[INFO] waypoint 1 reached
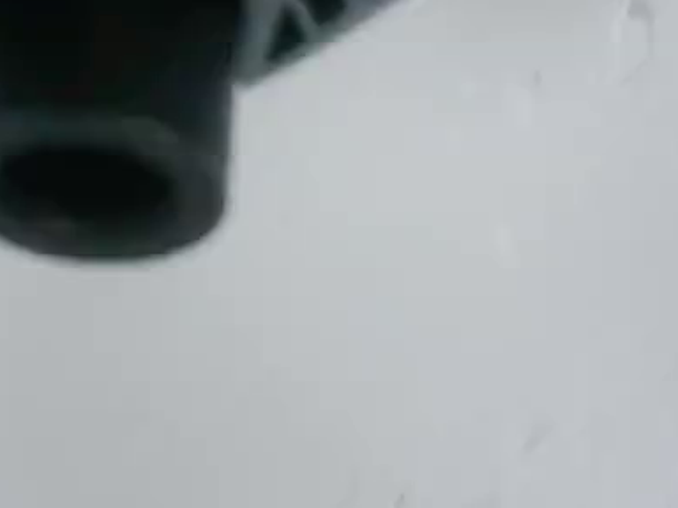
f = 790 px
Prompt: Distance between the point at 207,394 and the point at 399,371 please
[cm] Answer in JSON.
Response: {"answer_cm": 6.9}

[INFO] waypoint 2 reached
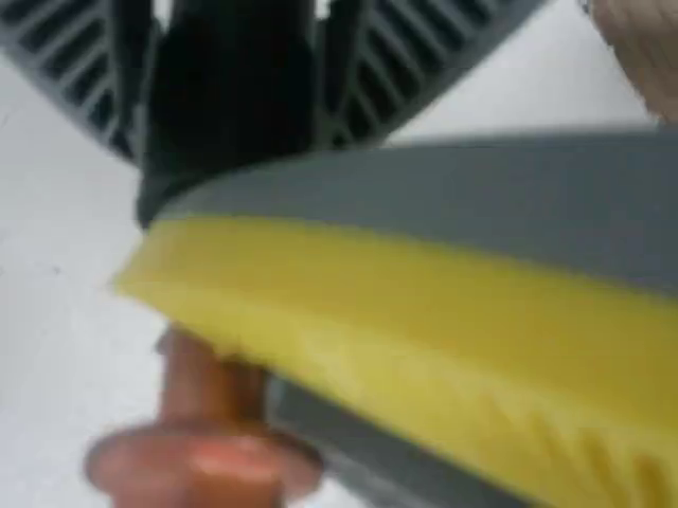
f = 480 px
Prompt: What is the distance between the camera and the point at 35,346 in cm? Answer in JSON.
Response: {"answer_cm": 23.9}

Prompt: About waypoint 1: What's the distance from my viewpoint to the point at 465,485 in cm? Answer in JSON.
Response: {"answer_cm": 28.8}

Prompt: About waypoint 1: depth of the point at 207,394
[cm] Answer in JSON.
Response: {"answer_cm": 27.6}

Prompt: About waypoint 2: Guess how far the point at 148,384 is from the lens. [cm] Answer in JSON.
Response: {"answer_cm": 22.8}

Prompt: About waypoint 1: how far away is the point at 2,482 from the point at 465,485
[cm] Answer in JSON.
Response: {"answer_cm": 15.6}

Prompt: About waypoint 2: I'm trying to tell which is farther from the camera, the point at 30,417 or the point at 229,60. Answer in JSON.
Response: {"answer": "point at 30,417"}

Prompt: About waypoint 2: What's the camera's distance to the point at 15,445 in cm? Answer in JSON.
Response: {"answer_cm": 21.6}

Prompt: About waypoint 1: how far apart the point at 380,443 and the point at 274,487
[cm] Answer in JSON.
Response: {"answer_cm": 4.0}

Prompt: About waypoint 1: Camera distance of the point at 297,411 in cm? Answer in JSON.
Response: {"answer_cm": 28.1}

